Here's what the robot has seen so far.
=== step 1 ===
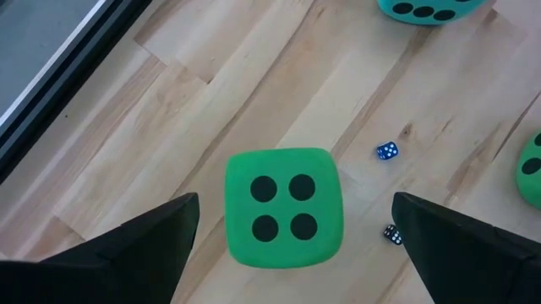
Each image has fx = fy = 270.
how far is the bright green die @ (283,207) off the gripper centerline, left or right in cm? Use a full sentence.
In the left-right direction, the bright green die @ (283,207) is displaced from the claw by 0.3 centimeters to the left.

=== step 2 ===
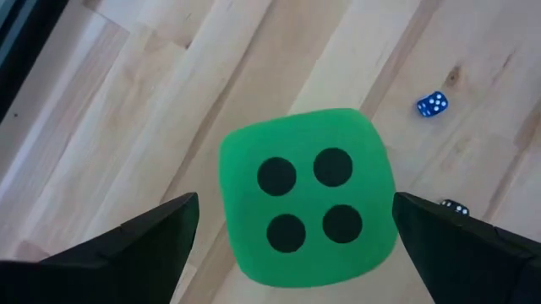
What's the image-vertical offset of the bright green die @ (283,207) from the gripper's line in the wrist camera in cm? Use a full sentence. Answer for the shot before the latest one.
Relative to where the jaws point in the wrist view, the bright green die @ (283,207) is 3.8 centimeters down.

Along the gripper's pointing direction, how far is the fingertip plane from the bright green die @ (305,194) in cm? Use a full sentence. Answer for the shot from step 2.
Projected onto the approach axis, the distance from the fingertips to the bright green die @ (305,194) comes to 1.0 centimeters.

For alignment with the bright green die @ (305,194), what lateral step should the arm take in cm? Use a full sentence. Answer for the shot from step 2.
The left/right gap between the gripper fingers and the bright green die @ (305,194) measures 0.4 centimeters to the right.

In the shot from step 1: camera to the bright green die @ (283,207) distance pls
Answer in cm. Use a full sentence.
Along the camera's viewing axis, the bright green die @ (283,207) is 17.8 centimeters out.

